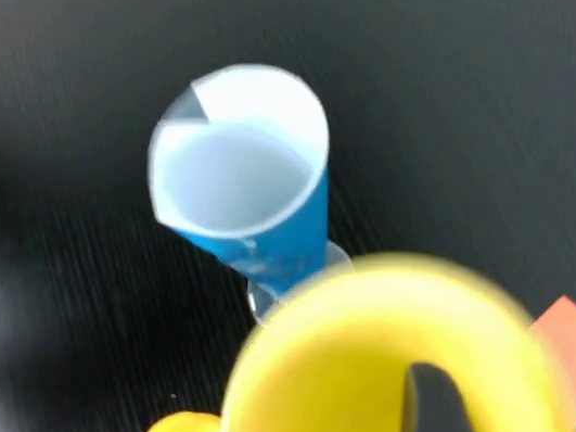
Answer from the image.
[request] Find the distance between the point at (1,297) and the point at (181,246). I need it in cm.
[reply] 9.7 cm
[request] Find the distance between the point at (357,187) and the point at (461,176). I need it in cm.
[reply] 5.1 cm
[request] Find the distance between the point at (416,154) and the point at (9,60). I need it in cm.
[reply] 25.5 cm
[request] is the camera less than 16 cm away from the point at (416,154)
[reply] no
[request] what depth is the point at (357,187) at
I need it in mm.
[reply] 333 mm
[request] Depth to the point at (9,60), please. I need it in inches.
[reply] 15.9 in
